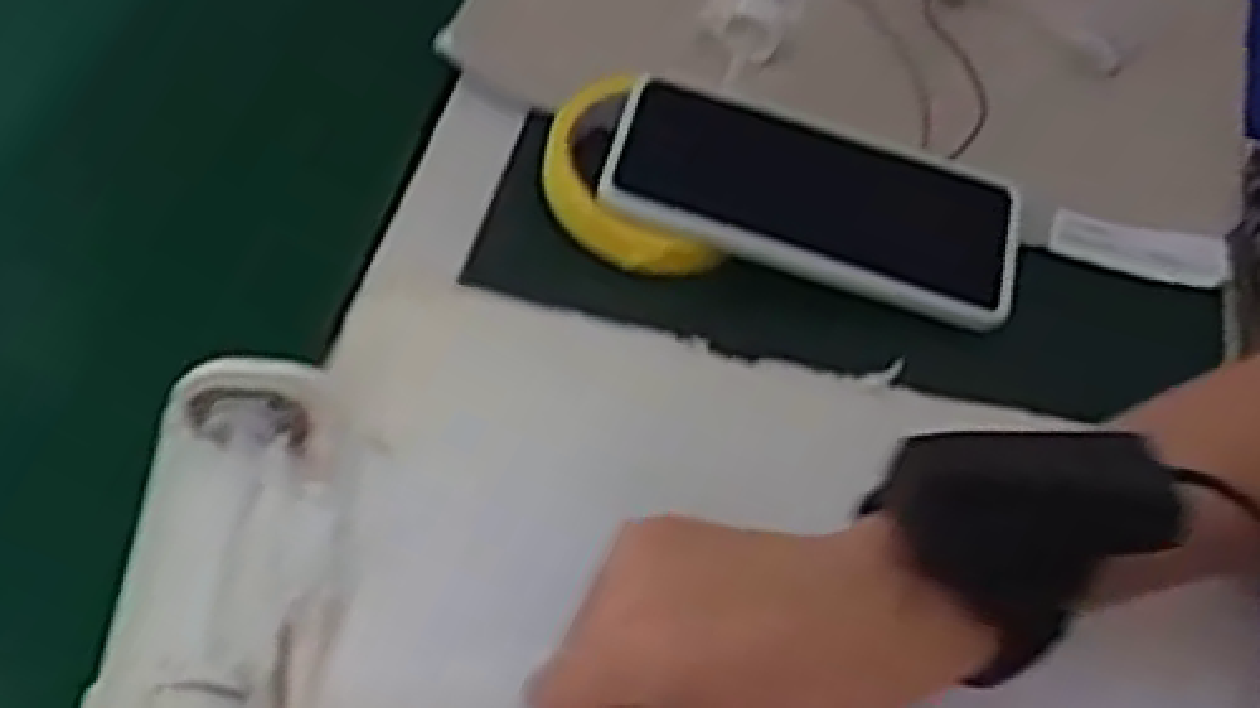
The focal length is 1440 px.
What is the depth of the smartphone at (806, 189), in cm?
58.8
